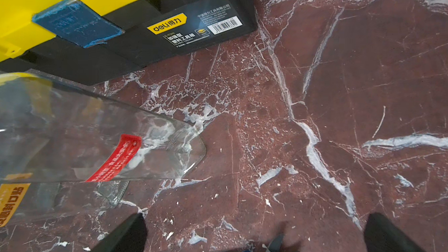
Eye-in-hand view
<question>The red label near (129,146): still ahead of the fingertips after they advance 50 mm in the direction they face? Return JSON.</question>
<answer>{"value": true}</answer>
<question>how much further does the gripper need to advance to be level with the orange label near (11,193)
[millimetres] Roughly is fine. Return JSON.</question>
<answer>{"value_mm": 85}</answer>
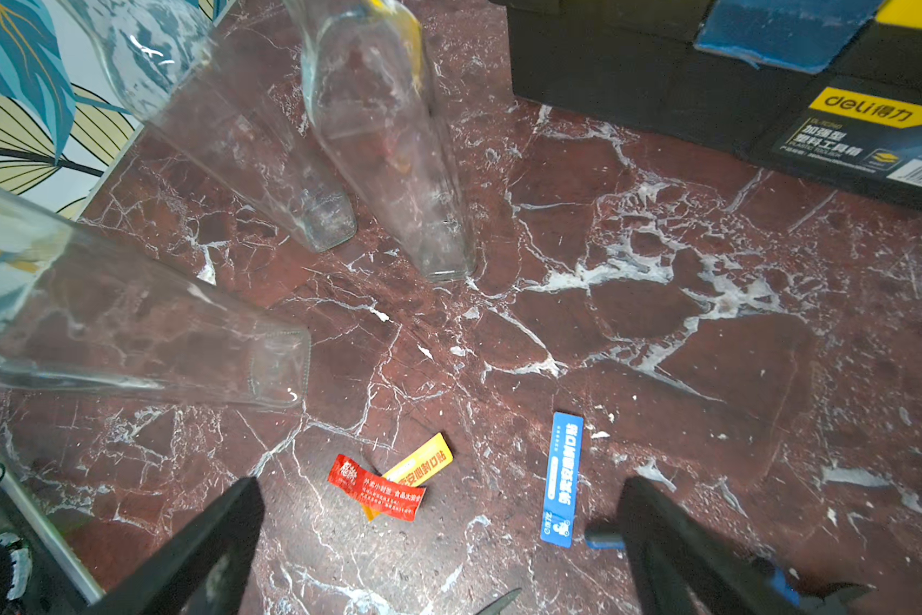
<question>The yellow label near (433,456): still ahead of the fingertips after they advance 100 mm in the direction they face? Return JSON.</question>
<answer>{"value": true}</answer>
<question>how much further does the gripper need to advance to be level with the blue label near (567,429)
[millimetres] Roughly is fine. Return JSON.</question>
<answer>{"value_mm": 134}</answer>
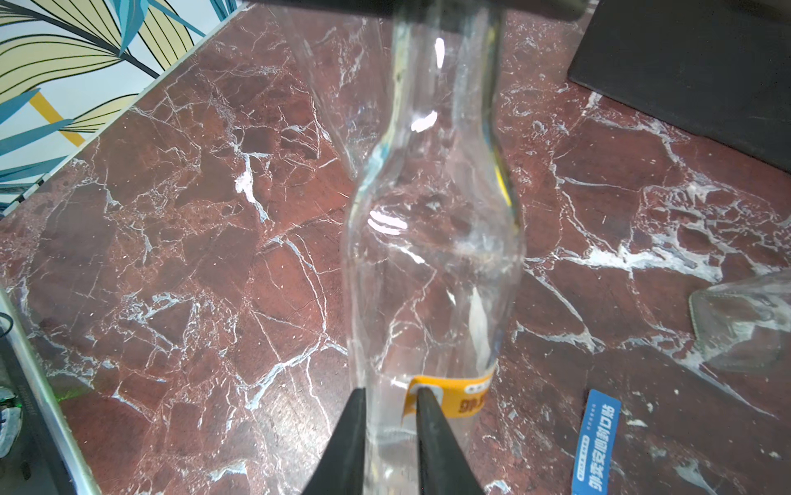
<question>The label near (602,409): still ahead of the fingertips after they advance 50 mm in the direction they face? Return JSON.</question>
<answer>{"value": true}</answer>
